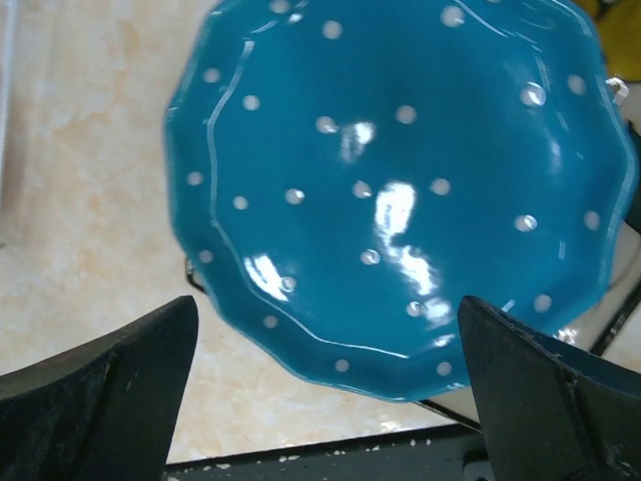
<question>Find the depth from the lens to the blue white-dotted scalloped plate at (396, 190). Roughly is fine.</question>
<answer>The blue white-dotted scalloped plate at (396, 190) appears at a camera distance of 19 cm.</answer>
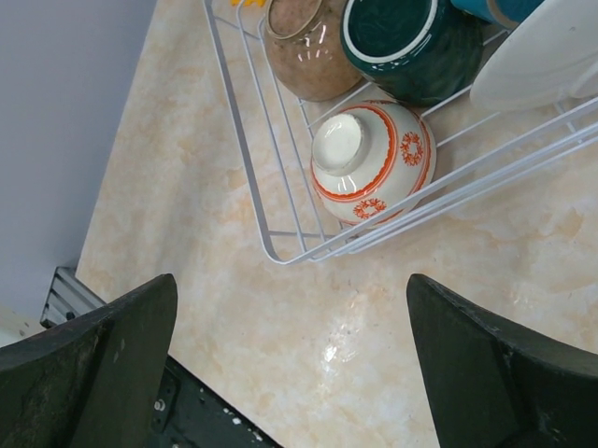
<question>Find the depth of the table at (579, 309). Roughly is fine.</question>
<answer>The table at (579, 309) appears at a camera distance of 27 cm.</answer>
